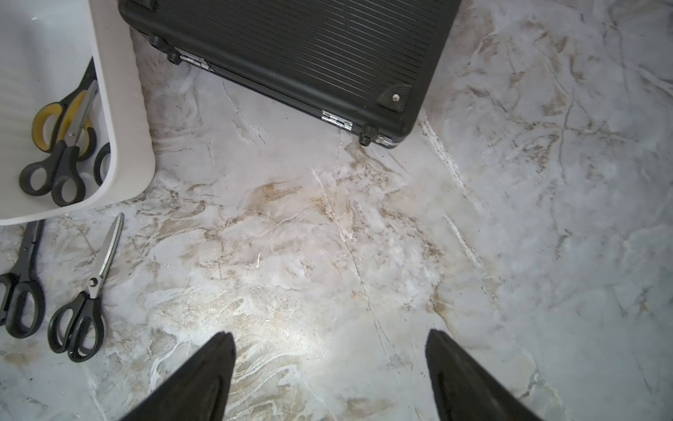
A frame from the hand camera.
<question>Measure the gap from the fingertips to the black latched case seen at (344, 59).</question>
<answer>Approximately 8.3 in.</answer>
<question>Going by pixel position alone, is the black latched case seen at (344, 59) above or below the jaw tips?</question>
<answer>Above.</answer>
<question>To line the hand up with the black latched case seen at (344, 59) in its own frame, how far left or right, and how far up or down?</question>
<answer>0.4 in to the right, 4.2 in up.</answer>
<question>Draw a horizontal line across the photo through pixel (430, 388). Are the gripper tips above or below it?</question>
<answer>Above.</answer>
